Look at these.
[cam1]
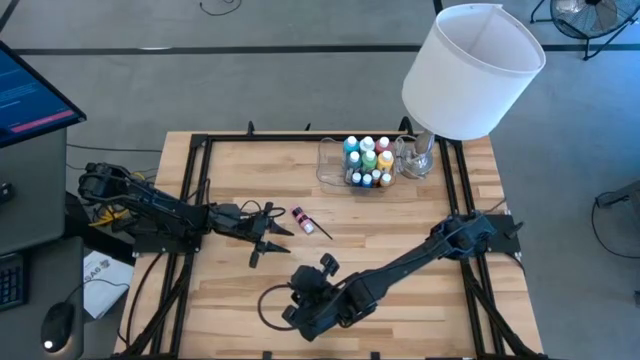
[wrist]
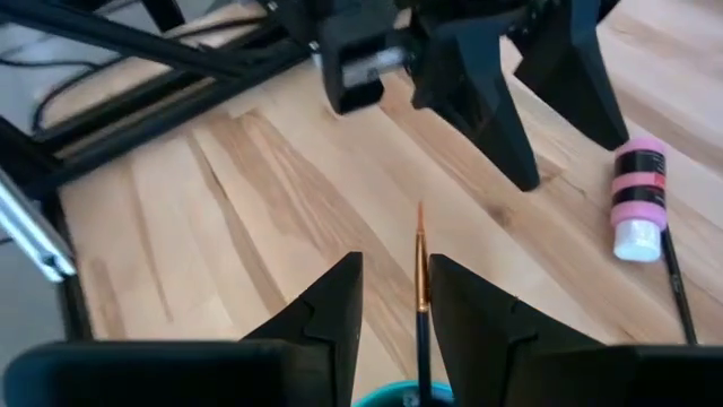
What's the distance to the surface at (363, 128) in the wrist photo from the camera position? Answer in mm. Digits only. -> 372
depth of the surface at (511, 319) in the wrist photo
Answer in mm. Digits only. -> 66
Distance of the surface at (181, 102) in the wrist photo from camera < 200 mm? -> No
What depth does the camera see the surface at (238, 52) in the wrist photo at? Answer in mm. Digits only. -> 395
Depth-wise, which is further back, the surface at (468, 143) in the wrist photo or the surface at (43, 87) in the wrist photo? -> surface at (43, 87) in the wrist photo
